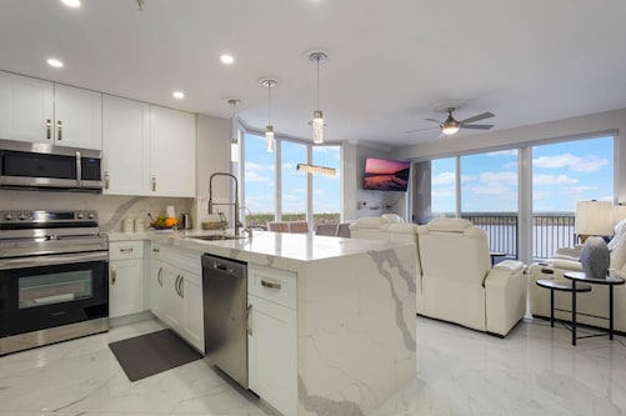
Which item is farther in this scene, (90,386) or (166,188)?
(166,188)

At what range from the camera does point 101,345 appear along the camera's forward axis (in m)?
2.69

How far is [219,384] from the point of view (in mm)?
2038

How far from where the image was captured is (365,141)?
6692 millimetres

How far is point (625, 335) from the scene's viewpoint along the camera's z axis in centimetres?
261

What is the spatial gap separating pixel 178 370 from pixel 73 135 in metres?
2.42

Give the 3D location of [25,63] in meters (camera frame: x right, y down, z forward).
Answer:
(-2.33, -1.17, 2.65)

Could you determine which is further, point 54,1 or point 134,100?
point 134,100

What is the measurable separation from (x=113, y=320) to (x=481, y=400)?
10.5ft

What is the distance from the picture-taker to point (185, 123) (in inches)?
151

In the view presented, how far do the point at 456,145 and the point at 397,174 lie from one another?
4.14ft

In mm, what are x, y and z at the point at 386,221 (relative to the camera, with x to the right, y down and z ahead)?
(789, 148, 3358)

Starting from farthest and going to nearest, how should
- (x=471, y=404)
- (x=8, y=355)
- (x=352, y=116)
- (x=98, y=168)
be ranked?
(x=352, y=116)
(x=98, y=168)
(x=8, y=355)
(x=471, y=404)

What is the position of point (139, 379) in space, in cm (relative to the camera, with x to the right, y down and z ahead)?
(-116, 115, 212)

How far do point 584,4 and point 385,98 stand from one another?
2.18 m

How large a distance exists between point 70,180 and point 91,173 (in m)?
0.19

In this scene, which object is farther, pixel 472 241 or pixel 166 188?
pixel 166 188

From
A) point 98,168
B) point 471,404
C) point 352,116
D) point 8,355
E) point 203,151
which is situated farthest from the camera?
point 352,116

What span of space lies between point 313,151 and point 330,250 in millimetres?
4954

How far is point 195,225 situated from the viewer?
13.0 feet

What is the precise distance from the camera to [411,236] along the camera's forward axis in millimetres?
3008

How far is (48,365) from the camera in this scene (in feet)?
7.73

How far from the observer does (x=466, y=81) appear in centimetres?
357
